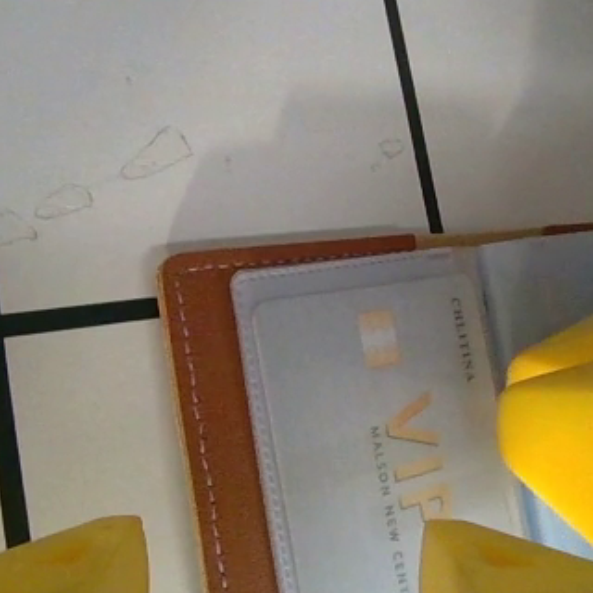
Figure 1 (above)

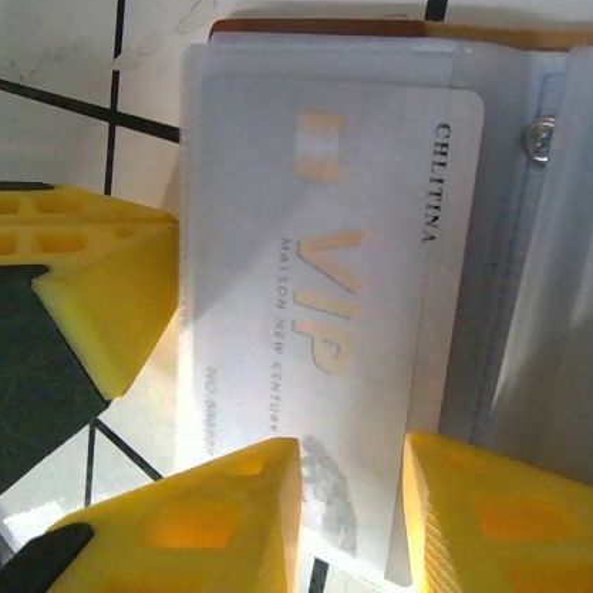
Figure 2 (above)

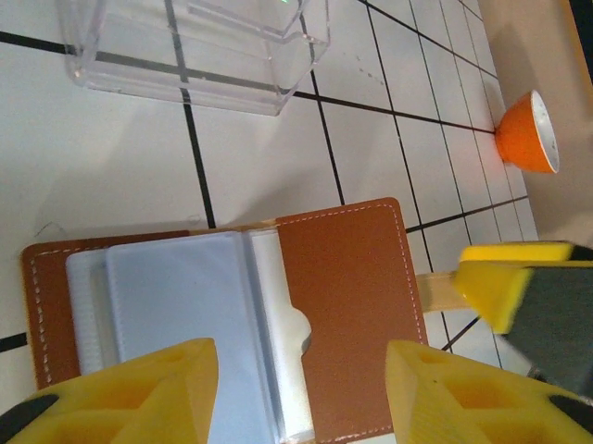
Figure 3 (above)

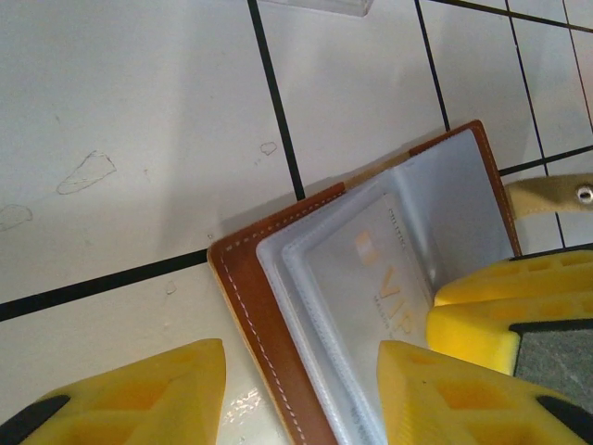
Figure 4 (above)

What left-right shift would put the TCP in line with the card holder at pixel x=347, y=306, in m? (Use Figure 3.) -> right by 0.022
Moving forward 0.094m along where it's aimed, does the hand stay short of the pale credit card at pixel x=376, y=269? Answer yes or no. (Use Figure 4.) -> no
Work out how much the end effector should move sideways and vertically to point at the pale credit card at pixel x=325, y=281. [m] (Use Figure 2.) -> left by 0.004, up by 0.027
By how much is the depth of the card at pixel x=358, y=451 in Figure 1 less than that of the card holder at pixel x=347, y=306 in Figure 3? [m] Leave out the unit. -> 0.022
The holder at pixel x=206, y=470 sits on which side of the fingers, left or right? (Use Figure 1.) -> left
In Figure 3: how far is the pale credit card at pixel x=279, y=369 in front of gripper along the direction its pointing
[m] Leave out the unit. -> 0.045
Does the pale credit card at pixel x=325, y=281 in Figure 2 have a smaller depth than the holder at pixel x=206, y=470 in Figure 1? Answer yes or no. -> yes
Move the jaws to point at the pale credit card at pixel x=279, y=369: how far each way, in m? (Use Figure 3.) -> left by 0.008, down by 0.054
